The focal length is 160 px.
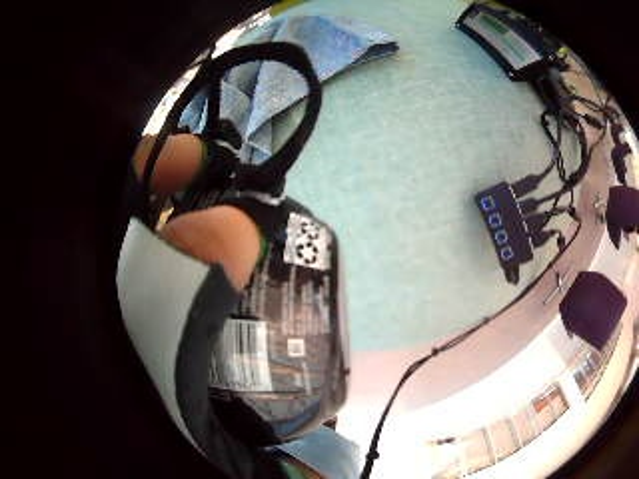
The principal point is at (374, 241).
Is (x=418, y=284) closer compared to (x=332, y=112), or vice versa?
(x=332, y=112)

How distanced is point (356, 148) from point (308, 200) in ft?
0.245

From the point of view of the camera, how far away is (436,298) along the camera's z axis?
0.194 m

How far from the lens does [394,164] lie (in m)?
0.144

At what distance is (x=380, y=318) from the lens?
0.694 feet

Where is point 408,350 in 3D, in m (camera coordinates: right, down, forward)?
(0.056, 0.182, 0.231)

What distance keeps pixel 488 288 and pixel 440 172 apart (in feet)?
0.543

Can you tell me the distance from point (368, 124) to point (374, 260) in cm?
14.4

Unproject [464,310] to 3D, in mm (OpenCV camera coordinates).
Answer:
(130, 100, 201)

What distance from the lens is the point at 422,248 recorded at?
17.1 cm

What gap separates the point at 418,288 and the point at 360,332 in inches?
4.59

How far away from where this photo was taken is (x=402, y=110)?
4.82 inches

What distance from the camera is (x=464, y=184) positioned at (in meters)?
0.140

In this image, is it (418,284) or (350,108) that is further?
(418,284)

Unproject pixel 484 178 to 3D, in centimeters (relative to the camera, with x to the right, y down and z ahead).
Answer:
(11.2, -6.5, 13.5)

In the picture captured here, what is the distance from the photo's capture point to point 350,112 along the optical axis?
0.127 m

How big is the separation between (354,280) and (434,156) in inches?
6.41

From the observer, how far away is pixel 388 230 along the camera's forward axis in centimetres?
17.0

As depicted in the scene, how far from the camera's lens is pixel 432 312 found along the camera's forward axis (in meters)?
0.204

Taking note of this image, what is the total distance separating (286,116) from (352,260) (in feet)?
0.610

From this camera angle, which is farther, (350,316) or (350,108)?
(350,316)
